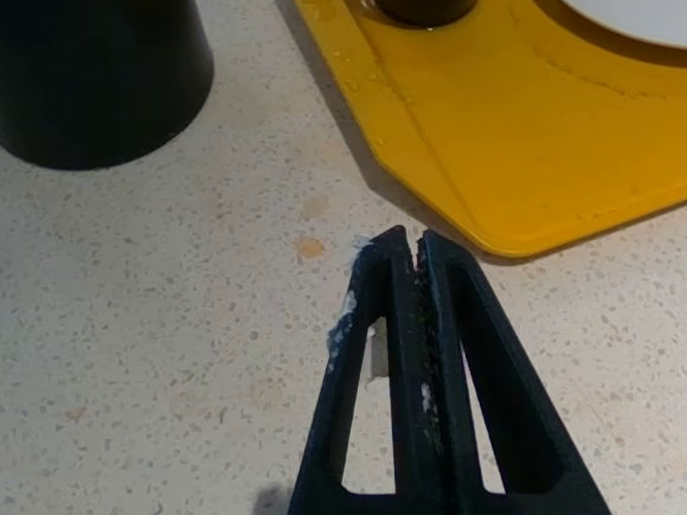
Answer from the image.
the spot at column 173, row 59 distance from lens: 402 mm
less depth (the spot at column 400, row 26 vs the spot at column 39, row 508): the spot at column 39, row 508
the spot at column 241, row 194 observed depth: 406 mm
